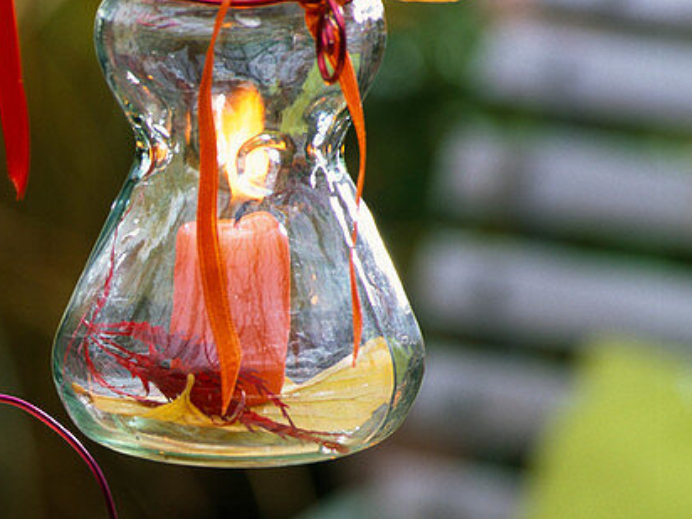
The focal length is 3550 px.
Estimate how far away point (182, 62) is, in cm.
93.3
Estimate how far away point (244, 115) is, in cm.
92.9
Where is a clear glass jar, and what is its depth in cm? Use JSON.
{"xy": [262, 235], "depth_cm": 92.3}
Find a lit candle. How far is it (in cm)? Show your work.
Position in the image: (242, 256)
Opposite edges: (242, 385), (246, 86)
Size in the image = √((246 − 242)² + (385 − 86)²) = 299 px
True size ≈ 7.8 cm
Distance = focal length × true size / size in the image = 3550 × 7.8 / 299 = 92.6 cm
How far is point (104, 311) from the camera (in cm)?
94.4
